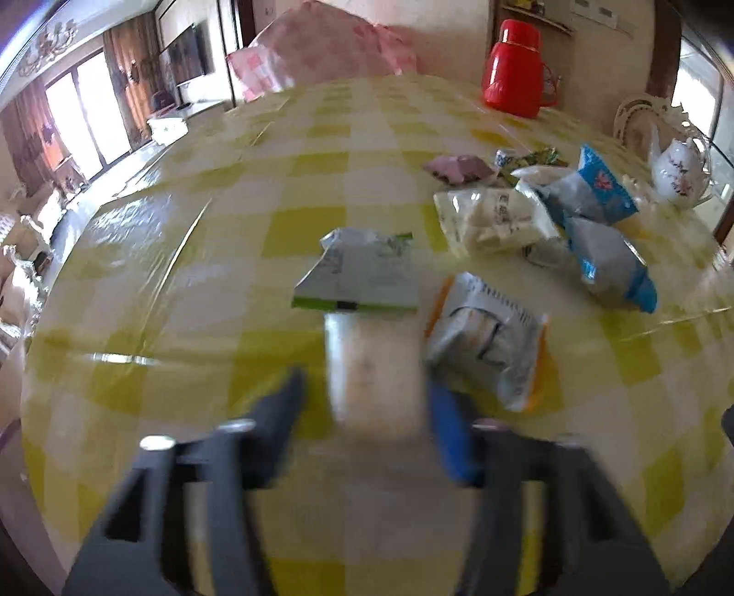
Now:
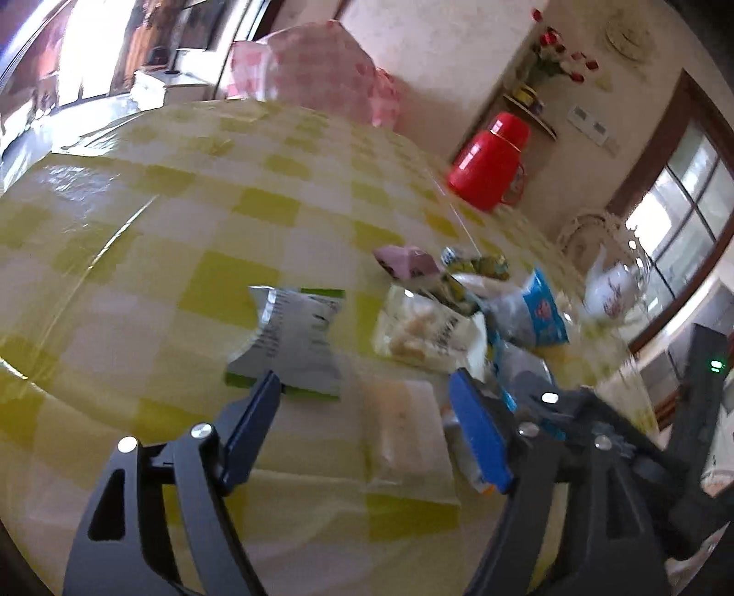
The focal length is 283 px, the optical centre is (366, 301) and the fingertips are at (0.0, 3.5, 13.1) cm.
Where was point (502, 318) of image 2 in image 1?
[566, 198]
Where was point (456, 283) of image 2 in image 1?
[511, 177]
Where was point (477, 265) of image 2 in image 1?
[531, 160]
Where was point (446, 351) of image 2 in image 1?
[516, 226]
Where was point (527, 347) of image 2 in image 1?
[598, 220]
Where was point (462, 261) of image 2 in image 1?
[515, 160]
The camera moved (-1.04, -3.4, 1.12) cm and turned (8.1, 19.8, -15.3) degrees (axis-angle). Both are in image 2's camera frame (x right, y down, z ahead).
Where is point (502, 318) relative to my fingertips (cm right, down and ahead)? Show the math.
Same point in image 1: (566, 198)
Lens distortion: too large to triangulate
Depth ~ 23.2 cm
Right of the camera ~ 12.2 cm
Down from the camera ~ 1.5 cm
From the fingertips = (right, down, depth) - fingertips = (12.2, 1.5, 23.2) - (0.0, 3.5, 13.1) = (12.2, -2.0, 10.1) cm
Between the fingers? no
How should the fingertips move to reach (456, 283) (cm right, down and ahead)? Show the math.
Same point in image 1: (511, 177)
Lens distortion: too large to triangulate
Depth ~ 25.2 cm
Right of the camera ~ 8.3 cm
Down from the camera ~ -1.7 cm
From the fingertips = (right, down, depth) - fingertips = (8.3, -1.7, 25.2) - (0.0, 3.5, 13.1) = (8.3, -5.2, 12.1) cm
Between the fingers? no
